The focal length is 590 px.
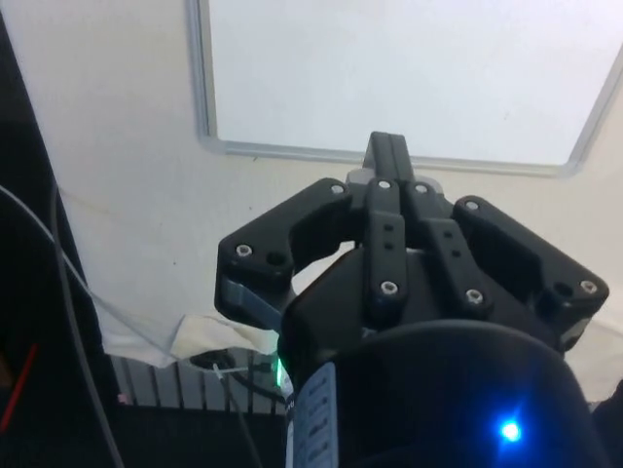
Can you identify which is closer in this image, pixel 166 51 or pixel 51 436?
pixel 166 51

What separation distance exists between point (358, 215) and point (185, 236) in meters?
0.566

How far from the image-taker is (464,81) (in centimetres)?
55.7

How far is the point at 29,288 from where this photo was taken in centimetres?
85.0

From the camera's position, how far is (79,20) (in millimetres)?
526

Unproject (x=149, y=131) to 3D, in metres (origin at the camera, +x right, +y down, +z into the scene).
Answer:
(-0.168, -0.116, 0.611)

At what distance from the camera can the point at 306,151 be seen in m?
0.620

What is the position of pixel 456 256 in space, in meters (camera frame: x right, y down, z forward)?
(0.036, 0.003, 0.148)

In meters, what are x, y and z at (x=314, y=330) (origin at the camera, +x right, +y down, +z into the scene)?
(0.000, 0.019, 0.130)

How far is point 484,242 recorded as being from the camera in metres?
0.177

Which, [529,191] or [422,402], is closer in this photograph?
[422,402]

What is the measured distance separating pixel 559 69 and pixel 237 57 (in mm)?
295

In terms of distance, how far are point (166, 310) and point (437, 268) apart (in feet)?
2.393

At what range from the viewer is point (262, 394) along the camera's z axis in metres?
0.961

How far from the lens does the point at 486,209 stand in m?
0.182

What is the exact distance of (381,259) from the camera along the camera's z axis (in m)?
0.144

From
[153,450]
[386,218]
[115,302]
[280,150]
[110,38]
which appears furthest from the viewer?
[153,450]

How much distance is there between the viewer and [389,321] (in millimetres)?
134

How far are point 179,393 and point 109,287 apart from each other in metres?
0.265

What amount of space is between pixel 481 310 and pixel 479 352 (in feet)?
0.068

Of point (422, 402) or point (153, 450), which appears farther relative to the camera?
point (153, 450)

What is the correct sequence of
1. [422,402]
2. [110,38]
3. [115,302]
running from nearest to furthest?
[422,402] → [110,38] → [115,302]

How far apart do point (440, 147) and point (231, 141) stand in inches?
8.51
